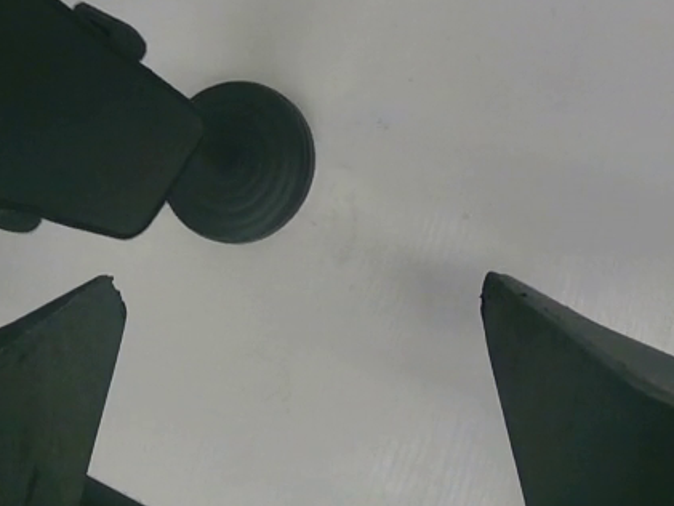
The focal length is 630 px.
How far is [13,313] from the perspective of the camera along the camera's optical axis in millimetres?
475

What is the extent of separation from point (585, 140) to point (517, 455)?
0.966 feet

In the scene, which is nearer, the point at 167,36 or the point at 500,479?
the point at 500,479

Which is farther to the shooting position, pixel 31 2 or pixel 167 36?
pixel 167 36

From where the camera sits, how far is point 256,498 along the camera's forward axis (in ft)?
1.386

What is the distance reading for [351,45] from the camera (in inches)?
16.35

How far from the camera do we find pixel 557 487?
109 mm

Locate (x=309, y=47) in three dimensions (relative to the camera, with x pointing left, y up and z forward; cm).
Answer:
(1.9, 14.2, 42.2)

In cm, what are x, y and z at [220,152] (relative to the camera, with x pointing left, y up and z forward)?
(8.0, 6.8, 42.0)

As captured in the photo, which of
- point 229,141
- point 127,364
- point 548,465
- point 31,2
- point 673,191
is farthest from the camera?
point 127,364

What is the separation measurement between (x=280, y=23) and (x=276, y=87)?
46mm

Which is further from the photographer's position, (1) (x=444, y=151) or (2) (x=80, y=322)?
(1) (x=444, y=151)

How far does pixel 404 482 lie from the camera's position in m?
0.399

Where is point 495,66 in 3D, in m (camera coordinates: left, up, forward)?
(-0.100, 0.118, 0.392)

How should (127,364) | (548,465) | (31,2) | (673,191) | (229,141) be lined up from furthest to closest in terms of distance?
(127,364), (229,141), (673,191), (31,2), (548,465)

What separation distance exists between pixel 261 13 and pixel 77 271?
0.234m

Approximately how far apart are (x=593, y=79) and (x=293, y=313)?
23.8cm

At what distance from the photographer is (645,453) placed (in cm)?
8.1

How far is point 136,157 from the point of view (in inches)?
10.77

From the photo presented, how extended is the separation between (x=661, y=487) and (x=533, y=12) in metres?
0.368

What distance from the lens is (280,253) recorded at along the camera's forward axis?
42.3 cm

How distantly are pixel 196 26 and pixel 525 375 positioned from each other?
39.9 centimetres

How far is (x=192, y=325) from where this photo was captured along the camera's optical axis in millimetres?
437
